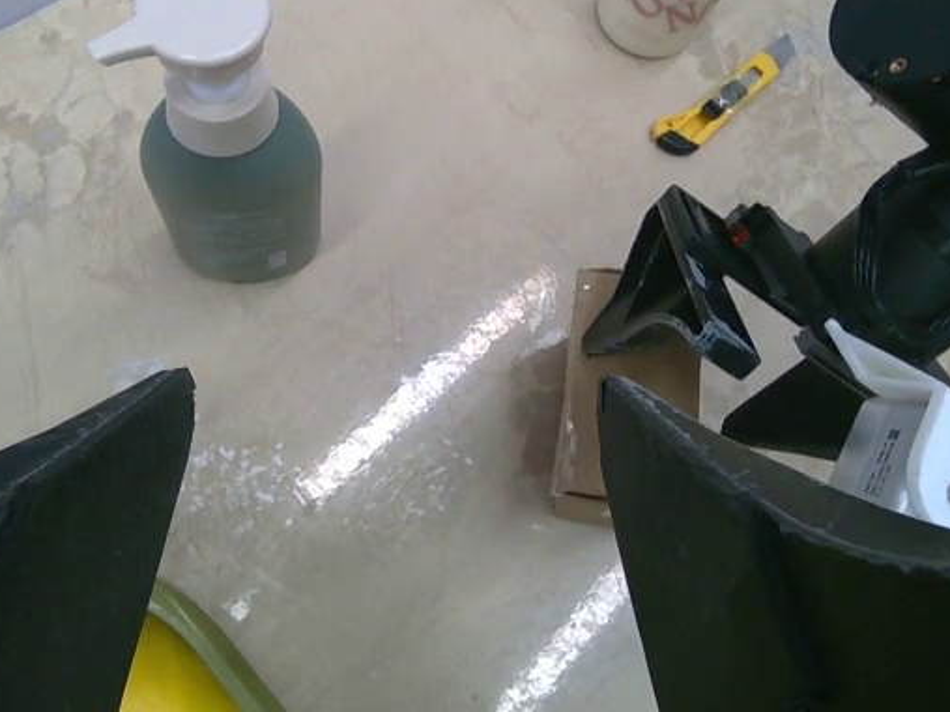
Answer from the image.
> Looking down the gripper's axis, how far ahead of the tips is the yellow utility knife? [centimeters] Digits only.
33.1
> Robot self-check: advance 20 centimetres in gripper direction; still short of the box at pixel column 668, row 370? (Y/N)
N
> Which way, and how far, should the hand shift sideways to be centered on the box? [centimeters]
right 11.7
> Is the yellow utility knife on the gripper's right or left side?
right
